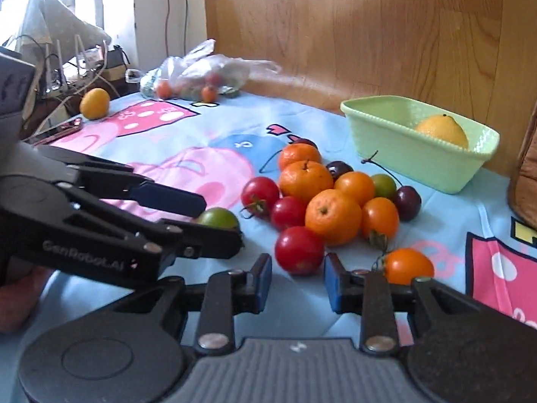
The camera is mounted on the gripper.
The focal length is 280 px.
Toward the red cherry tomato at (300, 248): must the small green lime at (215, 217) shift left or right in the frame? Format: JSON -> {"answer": "right"}
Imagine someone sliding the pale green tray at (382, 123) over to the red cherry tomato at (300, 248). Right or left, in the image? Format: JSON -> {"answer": "left"}
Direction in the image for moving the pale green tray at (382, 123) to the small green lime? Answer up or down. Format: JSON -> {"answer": "down"}
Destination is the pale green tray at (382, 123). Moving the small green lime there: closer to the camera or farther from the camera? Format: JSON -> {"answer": "farther"}
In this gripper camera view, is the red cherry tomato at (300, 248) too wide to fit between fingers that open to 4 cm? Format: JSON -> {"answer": false}
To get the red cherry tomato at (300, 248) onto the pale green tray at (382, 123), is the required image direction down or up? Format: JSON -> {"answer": "up"}
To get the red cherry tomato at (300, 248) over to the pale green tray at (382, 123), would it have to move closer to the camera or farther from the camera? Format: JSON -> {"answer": "farther"}
